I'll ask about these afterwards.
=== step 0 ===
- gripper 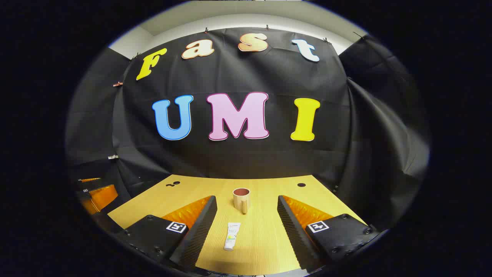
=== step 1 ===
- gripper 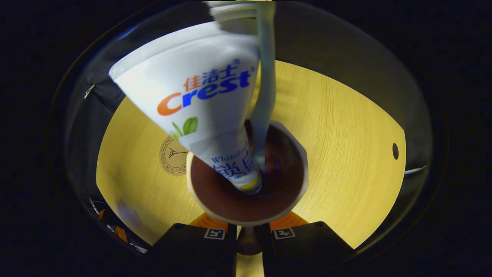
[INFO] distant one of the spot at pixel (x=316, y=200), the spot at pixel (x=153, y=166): spot at pixel (x=153, y=166)
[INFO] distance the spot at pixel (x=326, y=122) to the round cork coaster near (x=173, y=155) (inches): 12.5
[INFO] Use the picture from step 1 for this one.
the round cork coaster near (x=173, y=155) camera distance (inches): 8.5
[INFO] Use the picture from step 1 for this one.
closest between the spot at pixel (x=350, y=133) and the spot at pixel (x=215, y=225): spot at pixel (x=215, y=225)
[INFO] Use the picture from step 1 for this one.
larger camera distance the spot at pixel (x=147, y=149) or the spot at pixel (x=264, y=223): spot at pixel (x=147, y=149)
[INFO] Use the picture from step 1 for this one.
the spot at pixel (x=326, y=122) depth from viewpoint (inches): 8.2
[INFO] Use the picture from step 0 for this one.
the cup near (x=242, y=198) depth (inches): 17.9
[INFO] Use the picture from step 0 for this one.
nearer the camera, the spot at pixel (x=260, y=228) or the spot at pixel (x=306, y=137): spot at pixel (x=260, y=228)
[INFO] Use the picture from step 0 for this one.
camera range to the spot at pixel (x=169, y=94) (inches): 24.4
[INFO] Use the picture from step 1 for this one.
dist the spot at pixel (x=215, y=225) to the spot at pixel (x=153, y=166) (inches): 9.2
